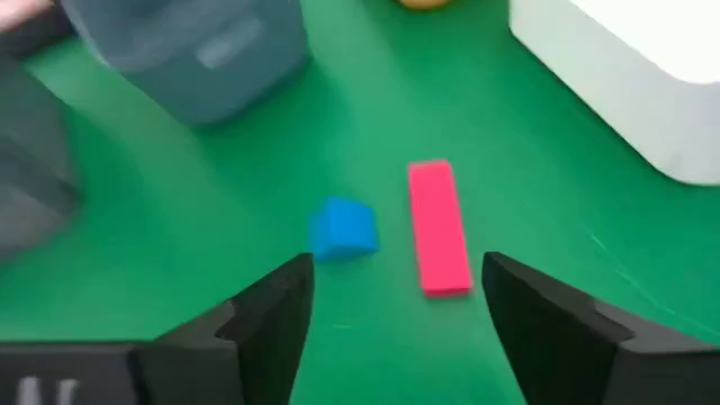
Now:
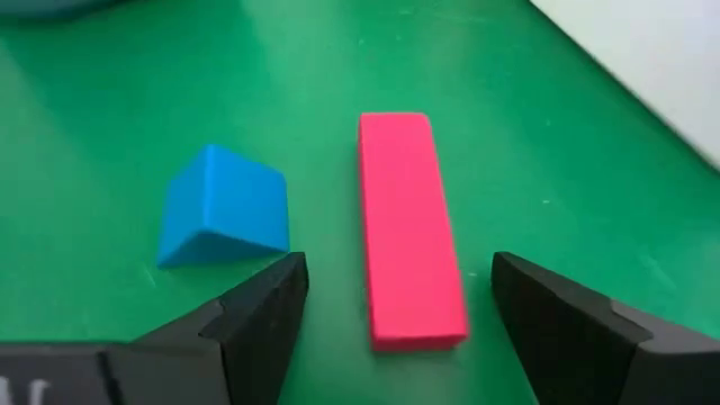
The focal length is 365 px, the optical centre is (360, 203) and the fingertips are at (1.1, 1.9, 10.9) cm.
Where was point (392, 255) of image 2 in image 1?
[431, 247]
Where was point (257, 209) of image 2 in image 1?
[360, 229]
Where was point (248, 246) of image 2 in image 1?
[356, 249]
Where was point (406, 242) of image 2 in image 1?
[438, 240]
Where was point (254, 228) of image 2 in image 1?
[360, 239]
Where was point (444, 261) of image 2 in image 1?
[458, 249]
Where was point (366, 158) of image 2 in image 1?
[413, 193]
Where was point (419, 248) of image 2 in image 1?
[445, 243]
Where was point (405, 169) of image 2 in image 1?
[437, 200]
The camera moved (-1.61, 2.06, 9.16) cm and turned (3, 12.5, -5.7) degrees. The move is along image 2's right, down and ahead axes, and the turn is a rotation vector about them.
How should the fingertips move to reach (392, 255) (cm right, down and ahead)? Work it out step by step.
In image 1: (431, 247)
Lens distortion: small
Corrected for the turn = (431, 247) rotated by (-3, -12.5, 5.7) degrees = (345, 269)
Shift in x = 345 - 392 = -47 px
Pixels from centre = 345 - 360 = -15 px
Depth = (focal length * move right - pixels from centre * move ahead) / shift = (365 * (-1.61) - (-15) * 9.16) / (-47) = (-587.65 - (-137.4)) / (-47) = -450.25 / (-47) = 9.6 cm
Right of the camera = (x - centre x) * depth / focal length = (392 - 360) * 9.6 / 365 = 0.8 cm
Down from the camera = (y - centre y) * depth / focal length = (255 - 203) * 9.6 / 365 = 1.4 cm
Offset = (right, down, depth) - fingertips = (0.8, 1.4, 9.6) - (1.1, 1.9, 10.9) = (-0.3, -0.5, -1.3) cm
Is that point where the fingertips would close? yes
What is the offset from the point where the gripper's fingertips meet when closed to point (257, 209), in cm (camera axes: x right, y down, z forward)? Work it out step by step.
In image 1: (360, 229)
Lens distortion: small
Corrected for the turn = (360, 229) rotated by (-3, -12.5, 5.7) degrees = (275, 245)
Shift in y = 245 - 209 = 36 px
Pixels from centre = 245 - 203 = 42 px
Depth = (focal length * move down - pixels from centre * move ahead) / shift = (365 * 2.06 - 42 * 9.16) / 36 = (751.9 - 384.72) / 36 = 367.18 / 36 = 10.2 cm
Right of the camera = (x - centre x) * depth / focal length = (257 - 360) * 10.2 / 365 = -2.9 cm
Down from the camera = (y - centre y) * depth / focal length = (209 - 203) * 10.2 / 365 = 0.2 cm
Offset = (right, down, depth) - fingertips = (-2.9, 0.2, 10.2) - (1.1, 1.9, 10.9) = (-4.0, -1.7, -0.7) cm
Is that point where the fingertips would close? no
